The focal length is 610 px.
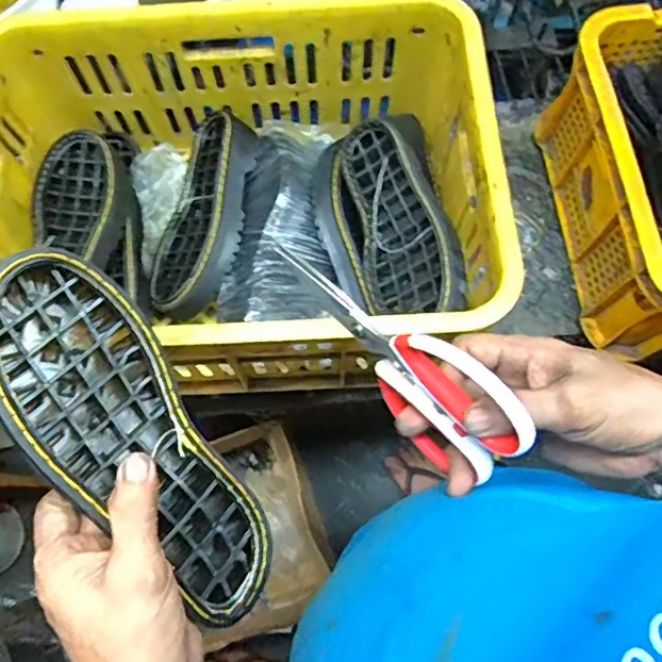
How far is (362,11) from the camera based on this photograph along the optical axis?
608mm

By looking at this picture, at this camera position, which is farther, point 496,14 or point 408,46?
point 496,14

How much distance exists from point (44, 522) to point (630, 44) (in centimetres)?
74.5

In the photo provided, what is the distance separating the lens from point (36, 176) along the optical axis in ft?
2.18

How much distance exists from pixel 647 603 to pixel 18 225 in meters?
0.64

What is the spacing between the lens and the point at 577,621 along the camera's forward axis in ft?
0.88

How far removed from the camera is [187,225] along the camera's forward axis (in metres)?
0.73

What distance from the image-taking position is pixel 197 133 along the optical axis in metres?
0.73

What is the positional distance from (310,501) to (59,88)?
0.94 m

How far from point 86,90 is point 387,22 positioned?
35.8 centimetres

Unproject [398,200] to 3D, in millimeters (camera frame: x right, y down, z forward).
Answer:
(71, -139, 637)

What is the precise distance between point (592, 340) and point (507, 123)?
12.68 inches

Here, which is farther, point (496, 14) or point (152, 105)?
point (496, 14)

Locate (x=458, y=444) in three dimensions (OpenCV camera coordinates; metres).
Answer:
(0.083, 0.073, 0.408)

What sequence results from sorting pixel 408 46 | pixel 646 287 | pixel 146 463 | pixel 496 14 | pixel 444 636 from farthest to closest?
pixel 496 14 > pixel 408 46 > pixel 646 287 > pixel 146 463 > pixel 444 636

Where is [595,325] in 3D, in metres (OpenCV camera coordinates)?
(0.299, -0.008, 0.701)

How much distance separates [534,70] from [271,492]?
42.21 inches

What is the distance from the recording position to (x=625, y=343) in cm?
68.5

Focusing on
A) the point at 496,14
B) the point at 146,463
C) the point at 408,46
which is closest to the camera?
the point at 146,463

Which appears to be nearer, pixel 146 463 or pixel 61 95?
pixel 146 463

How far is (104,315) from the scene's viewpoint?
1.345 ft

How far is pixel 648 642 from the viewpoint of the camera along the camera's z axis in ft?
0.78

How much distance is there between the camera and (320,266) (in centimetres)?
67.4
